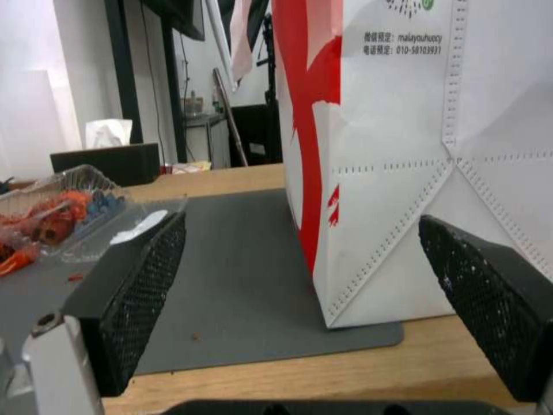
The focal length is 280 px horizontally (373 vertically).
Prompt: Measure how far pixel (118,334) and pixel (317,178) are from each other. [centimetres]
Response: 17.4

Prompt: Pixel (118,334) — depth in centimetres?
Response: 7.6

Prompt: How far into the scene is pixel (346,287), counting from the camera in centimetres?
Response: 22.4

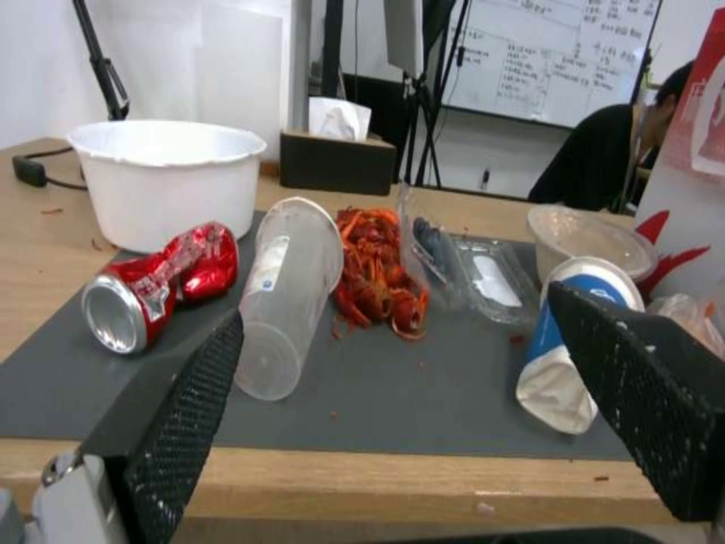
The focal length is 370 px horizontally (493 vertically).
Prompt: Measure how far pixel (389,80) and pixel (381,320) are from each other. [centimetres]
Response: 240.7

Prompt: Pixel (683,306) — depth in centimetres?
Response: 36.0

Prompt: How far into the scene is pixel (157,125), counting from the camera in centimetres?
Response: 55.6

